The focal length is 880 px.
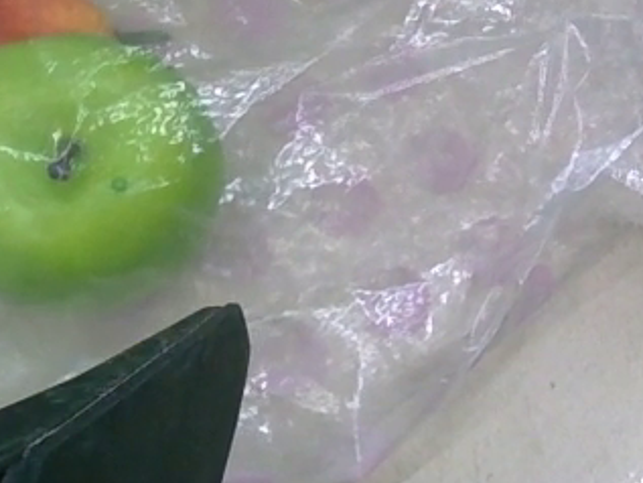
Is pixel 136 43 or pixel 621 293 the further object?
pixel 621 293

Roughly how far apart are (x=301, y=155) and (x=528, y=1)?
0.087 metres

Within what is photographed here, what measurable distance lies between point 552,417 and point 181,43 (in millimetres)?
176

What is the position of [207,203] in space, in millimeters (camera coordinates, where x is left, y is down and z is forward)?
(31, -11, 261)

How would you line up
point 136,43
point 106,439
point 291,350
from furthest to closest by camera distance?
point 291,350, point 136,43, point 106,439

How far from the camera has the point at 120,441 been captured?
0.108 m

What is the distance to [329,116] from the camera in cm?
28.0

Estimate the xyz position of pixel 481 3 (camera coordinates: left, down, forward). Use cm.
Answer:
(-4.9, -7.4, 26.4)

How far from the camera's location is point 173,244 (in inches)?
10.10

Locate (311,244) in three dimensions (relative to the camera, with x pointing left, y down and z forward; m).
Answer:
(0.002, 0.001, 0.308)

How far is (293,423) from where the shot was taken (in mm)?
287

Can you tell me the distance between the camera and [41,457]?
0.304 feet

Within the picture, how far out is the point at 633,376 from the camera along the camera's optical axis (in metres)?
0.313

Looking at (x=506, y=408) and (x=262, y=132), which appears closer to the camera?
(x=262, y=132)

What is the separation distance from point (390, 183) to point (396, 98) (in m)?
0.034

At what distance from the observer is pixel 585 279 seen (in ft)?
1.049

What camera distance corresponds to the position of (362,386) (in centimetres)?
29.4

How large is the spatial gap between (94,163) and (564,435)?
0.592ft

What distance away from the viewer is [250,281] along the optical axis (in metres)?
0.305

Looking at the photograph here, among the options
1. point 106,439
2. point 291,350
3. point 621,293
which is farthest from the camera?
point 621,293

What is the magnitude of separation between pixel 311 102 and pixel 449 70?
0.144ft
